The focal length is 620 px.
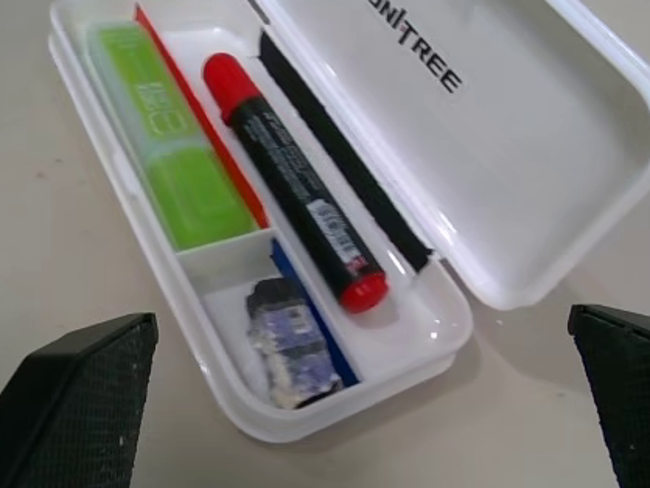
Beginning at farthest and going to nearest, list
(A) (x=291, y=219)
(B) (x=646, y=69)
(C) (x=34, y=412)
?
(A) (x=291, y=219) → (B) (x=646, y=69) → (C) (x=34, y=412)

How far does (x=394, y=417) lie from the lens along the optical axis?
189mm

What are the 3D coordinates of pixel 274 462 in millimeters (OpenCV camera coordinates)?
(-14, 61, 168)

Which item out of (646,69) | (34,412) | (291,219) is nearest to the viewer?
(34,412)

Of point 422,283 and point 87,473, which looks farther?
point 422,283

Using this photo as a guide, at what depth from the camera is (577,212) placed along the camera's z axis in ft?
0.599

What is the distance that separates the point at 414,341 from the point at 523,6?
108mm

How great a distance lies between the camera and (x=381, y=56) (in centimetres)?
24.1

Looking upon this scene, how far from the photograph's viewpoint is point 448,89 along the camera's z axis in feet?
0.705

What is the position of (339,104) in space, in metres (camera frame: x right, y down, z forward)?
(0.006, -0.057, 0.258)

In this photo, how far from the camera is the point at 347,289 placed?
0.202 meters

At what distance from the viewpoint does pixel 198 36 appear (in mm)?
277

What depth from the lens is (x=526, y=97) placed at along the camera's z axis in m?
0.187

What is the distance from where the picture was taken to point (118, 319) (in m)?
0.097

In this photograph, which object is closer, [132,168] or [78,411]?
[78,411]

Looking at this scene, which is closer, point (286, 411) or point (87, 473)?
point (87, 473)

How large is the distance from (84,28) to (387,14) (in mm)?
120

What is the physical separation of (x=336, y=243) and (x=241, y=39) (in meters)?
0.124

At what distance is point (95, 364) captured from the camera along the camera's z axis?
7.7cm

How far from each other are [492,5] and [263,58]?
0.378ft

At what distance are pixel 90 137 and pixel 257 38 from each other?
0.093 meters

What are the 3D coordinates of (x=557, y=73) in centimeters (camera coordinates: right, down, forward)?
(6.5, -4.8, 17.6)

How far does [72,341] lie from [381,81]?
18.8 centimetres
